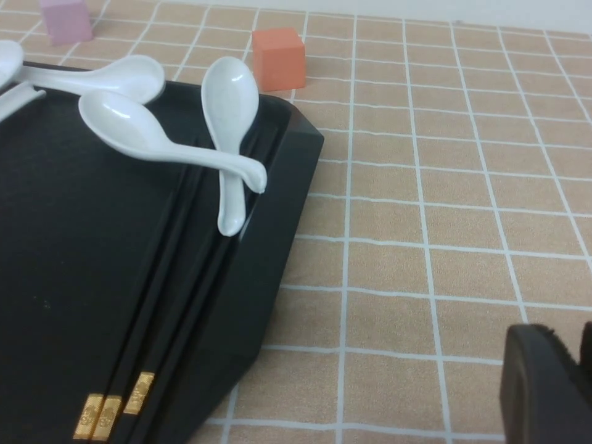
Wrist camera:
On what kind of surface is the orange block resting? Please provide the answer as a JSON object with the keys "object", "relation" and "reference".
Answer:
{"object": "orange block", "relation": "on", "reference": "tan surface with white grid lines"}
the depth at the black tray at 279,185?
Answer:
328 mm.
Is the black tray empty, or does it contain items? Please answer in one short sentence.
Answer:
The black tray contains several items.
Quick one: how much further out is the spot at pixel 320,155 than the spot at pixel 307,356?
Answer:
118 mm.
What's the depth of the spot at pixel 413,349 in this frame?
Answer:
273 mm.
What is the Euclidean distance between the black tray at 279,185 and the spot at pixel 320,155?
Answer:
70 mm.
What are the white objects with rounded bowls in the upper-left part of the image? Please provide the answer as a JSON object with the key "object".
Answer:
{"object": "white spoons"}
